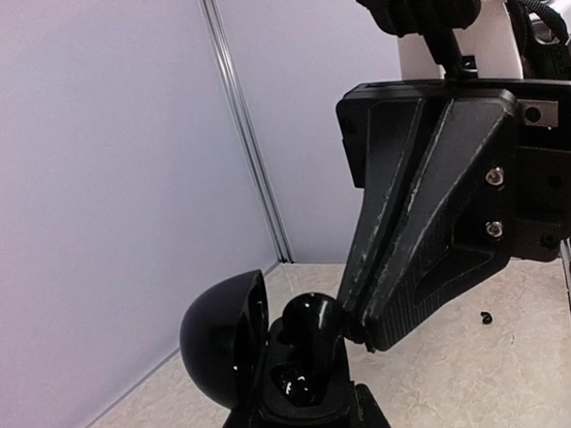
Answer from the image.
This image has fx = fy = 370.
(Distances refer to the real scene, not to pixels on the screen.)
<question>The spot at pixel x=192, y=11 is how far from the spot at pixel x=432, y=242?</question>
<answer>96.7 cm</answer>
<question>Which one is deeper in the image, the spot at pixel x=532, y=221 or the spot at pixel x=83, y=60?</question>
<answer>the spot at pixel x=83, y=60</answer>
<question>Distance of the spot at pixel x=490, y=150 relative to the spot at pixel x=532, y=221?</question>
<answer>4.7 cm</answer>
<question>What is the distance between the camera and the spot at pixel x=432, y=242?</question>
<answer>8.7 cm</answer>
<question>Need depth of the spot at pixel x=164, y=185 from the camera.</question>
<answer>76.2 cm</answer>
<question>Could you estimate how far the spot at pixel x=490, y=150 is from the camera?</question>
<answer>8.9 cm</answer>
<question>Let me know whether the spot at pixel x=58, y=40 is farther from the camera than 30 cm. Answer yes or no.</question>
<answer>yes</answer>
